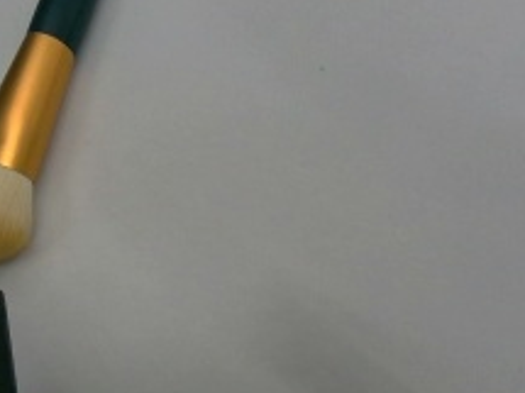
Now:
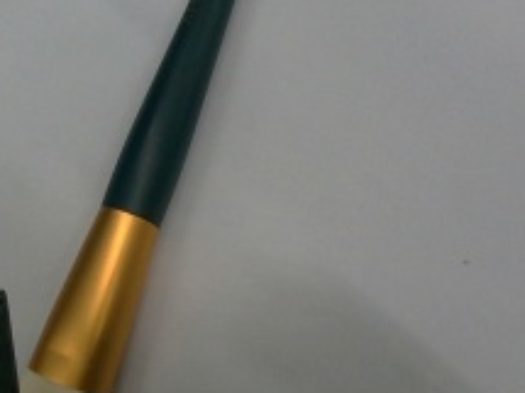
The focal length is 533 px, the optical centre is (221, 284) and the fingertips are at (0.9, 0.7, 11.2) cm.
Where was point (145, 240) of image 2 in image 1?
[64, 62]
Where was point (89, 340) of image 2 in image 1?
[19, 134]
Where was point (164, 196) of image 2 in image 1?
[80, 25]
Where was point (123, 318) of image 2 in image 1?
[45, 119]
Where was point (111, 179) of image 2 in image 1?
[36, 7]
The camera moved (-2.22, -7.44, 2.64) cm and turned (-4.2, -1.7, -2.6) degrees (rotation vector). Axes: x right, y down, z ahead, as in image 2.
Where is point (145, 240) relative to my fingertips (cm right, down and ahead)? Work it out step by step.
Same point in image 1: (64, 62)
Lens distortion: small
With the camera's turn undone = (64, 62) rotated by (4.2, 1.7, 2.6) degrees = (87, 10)
Disparity in y = 10 - 240 = -230 px
Pixels from centre = 10 - 284 = -274 px
Depth = (focal length * move down - pixels from centre * move ahead) / disparity = (533 * (-7.44) - (-274) * 2.64) / (-230) = (-3965.52 - (-723.36)) / (-230) = -3242.16 / (-230) = 14.1 cm
Right of the camera = (x - centre x) * depth / focal length = (145 - 221) * 14.1 / 533 = -2.0 cm
Down from the camera = (y - centre y) * depth / focal length = (240 - 284) * 14.1 / 533 = -1.2 cm
From the fingertips = (right, down, depth) - fingertips = (-2.0, -1.2, 14.1) - (0.9, 0.7, 11.2) = (-2.9, -1.9, 2.9) cm
Would closing now pinch that exact spot? no
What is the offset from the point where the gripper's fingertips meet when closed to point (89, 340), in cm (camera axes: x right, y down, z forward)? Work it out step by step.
Same point in image 1: (19, 134)
Lens distortion: small
With the camera's turn undone = (19, 134) rotated by (4.2, 1.7, 2.6) degrees = (40, 84)
Disparity in y = 84 - 340 = -256 px
Pixels from centre = 84 - 284 = -200 px
Depth = (focal length * move down - pixels from centre * move ahead) / disparity = (533 * (-7.44) - (-200) * 2.64) / (-256) = (-3965.52 - (-528)) / (-256) = -3437.52 / (-256) = 13.4 cm
Right of the camera = (x - centre x) * depth / focal length = (89 - 221) * 13.4 / 533 = -3.3 cm
Down from the camera = (y - centre y) * depth / focal length = (340 - 284) * 13.4 / 533 = 1.4 cm
From the fingertips = (right, down, depth) - fingertips = (-3.3, 1.4, 13.4) - (0.9, 0.7, 11.2) = (-4.2, 0.7, 2.2) cm
Would closing now pinch that exact spot? no
